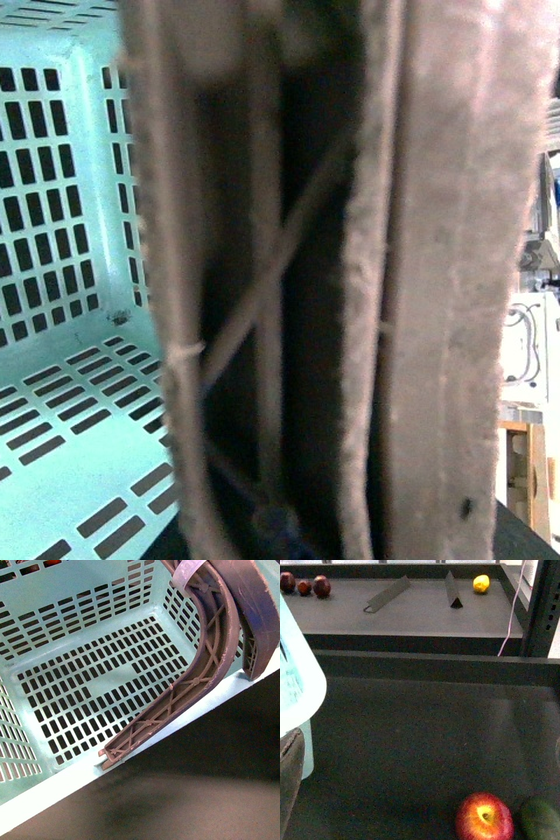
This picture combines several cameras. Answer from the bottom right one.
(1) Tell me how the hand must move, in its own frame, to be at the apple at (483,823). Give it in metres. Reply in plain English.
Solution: Approximately 0.100 m to the right, 0.321 m down and 0.185 m forward.
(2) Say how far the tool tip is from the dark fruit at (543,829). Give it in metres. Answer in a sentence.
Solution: The dark fruit at (543,829) is 0.424 m away.
